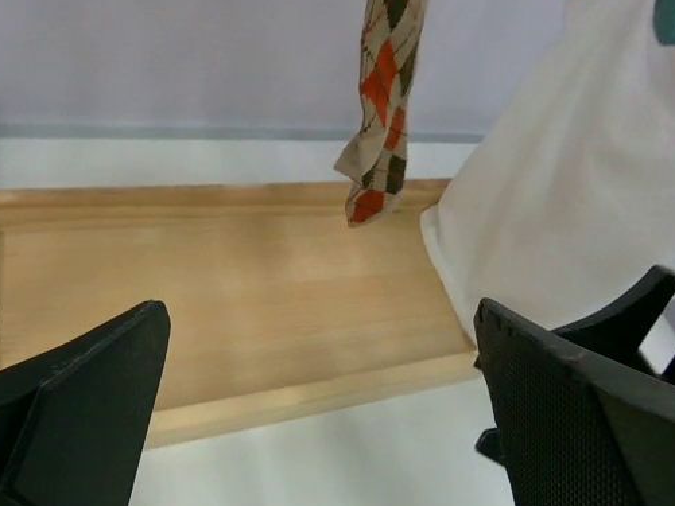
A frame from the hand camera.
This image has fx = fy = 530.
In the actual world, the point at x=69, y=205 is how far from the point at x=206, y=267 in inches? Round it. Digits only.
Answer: 6
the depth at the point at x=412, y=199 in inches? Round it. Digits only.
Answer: 26
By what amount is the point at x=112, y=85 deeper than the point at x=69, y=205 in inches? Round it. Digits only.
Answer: 4
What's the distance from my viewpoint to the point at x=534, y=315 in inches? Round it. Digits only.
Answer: 21
